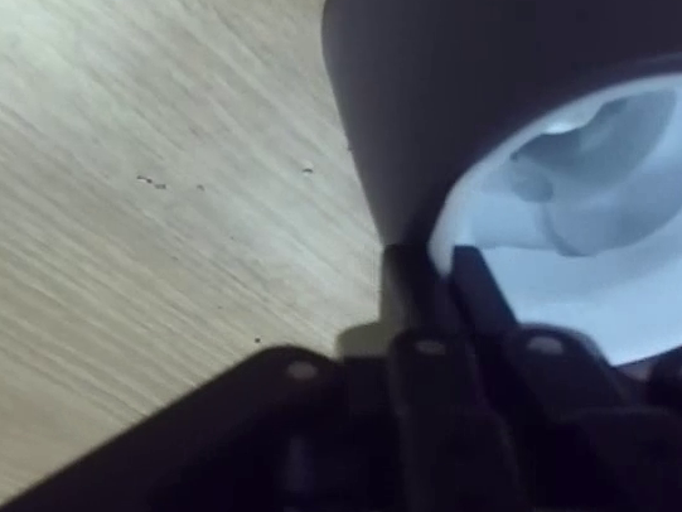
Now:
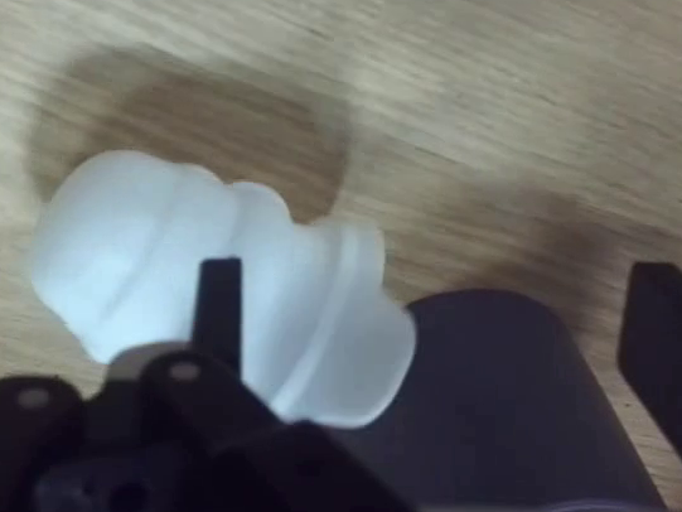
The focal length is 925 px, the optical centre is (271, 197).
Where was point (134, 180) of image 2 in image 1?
out of view
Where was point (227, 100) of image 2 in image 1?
out of view
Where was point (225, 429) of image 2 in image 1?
on the gripper
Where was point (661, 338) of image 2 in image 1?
on the gripper
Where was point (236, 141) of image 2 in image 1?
out of view
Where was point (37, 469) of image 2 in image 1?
on the gripper
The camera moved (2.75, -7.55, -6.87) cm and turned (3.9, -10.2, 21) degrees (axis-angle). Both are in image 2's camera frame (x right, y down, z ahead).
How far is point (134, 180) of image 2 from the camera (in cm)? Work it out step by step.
In image 1: out of view, so can't triangulate
Estimated depth ≈ 20.9 cm
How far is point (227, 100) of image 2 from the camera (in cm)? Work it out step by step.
In image 1: out of view, so can't triangulate
Estimated depth ≈ 24.1 cm
